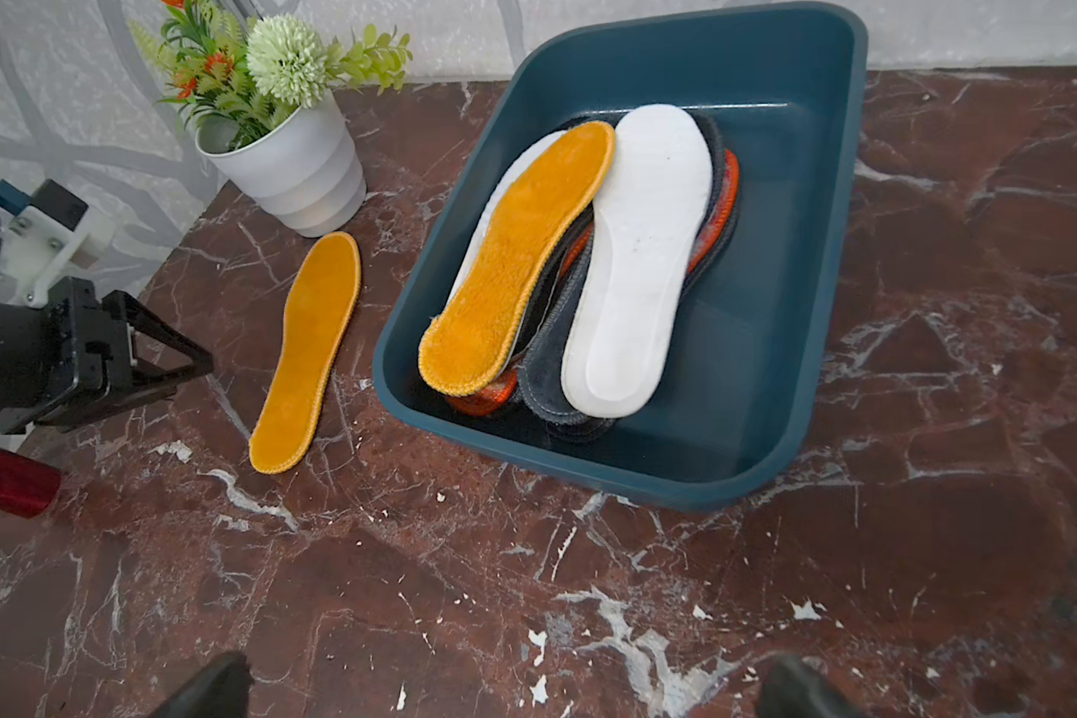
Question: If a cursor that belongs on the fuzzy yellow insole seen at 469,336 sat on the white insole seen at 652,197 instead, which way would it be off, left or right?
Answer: right

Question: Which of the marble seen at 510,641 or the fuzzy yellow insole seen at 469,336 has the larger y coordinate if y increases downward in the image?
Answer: the marble

